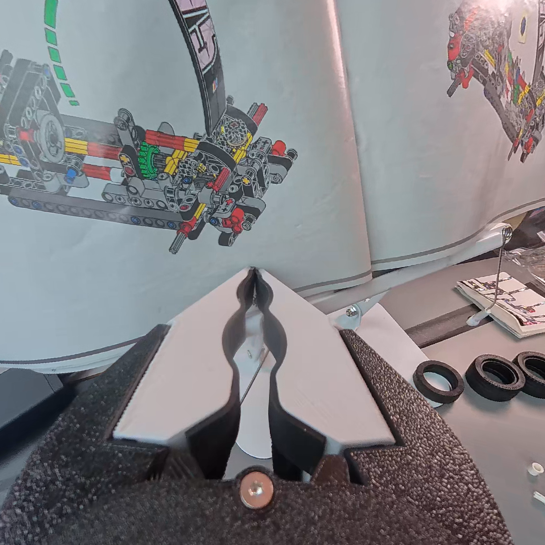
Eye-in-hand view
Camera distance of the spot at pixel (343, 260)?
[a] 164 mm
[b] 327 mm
[a] 164 mm
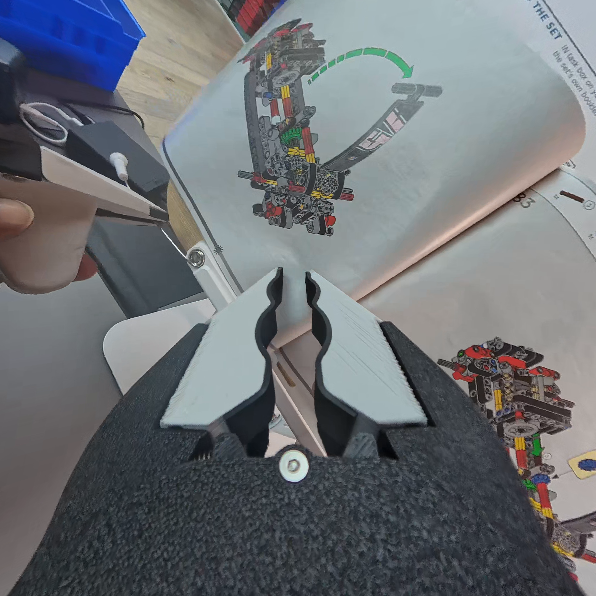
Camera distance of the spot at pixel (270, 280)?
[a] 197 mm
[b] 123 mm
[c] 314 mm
[b] 123 mm
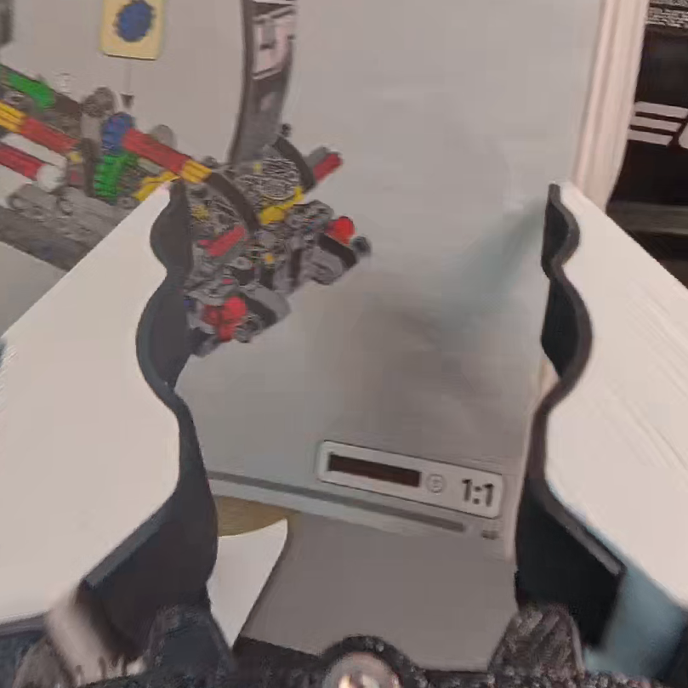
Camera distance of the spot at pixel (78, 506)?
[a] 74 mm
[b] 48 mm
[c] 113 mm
[a] 74 mm
